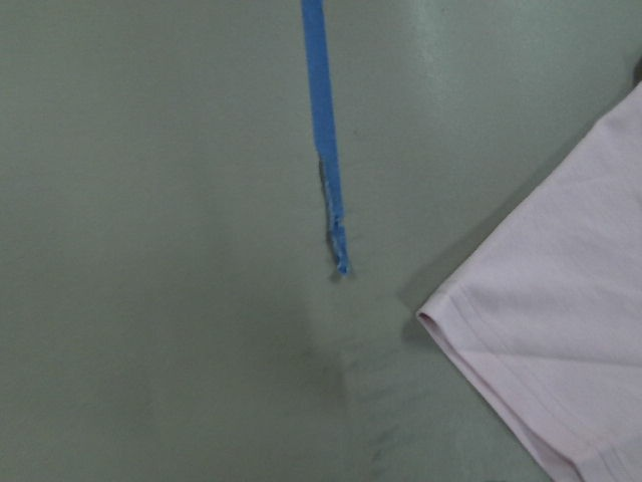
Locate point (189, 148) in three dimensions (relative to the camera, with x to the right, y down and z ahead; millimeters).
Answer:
(-57, -41, 201)

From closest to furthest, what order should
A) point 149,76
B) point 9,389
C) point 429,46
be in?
point 9,389 < point 149,76 < point 429,46

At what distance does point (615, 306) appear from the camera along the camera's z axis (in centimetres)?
21.7

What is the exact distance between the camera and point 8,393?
0.587 feet

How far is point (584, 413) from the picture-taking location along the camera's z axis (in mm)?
206

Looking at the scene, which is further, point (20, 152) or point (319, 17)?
point (319, 17)

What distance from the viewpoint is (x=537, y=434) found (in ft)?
0.662

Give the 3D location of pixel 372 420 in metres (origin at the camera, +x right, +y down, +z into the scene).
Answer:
(0.021, 0.074, 0.196)

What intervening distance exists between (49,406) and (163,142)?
0.115 m

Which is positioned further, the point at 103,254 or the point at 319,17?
the point at 319,17

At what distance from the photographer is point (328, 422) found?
7.62 inches

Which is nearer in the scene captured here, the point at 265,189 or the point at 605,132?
the point at 265,189

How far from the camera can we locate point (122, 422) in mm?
183

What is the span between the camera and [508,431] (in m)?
0.204

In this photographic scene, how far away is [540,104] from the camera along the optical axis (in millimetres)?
228

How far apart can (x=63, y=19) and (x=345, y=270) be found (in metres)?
0.164

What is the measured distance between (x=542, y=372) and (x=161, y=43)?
223 millimetres

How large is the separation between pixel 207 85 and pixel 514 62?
0.486 feet

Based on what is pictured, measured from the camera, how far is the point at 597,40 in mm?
237

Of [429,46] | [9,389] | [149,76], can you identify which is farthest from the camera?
[429,46]

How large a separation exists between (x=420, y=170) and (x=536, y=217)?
5.8 centimetres

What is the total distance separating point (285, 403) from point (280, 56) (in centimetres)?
15.2

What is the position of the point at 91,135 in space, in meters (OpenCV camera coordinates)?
(-0.097, -0.046, 0.197)
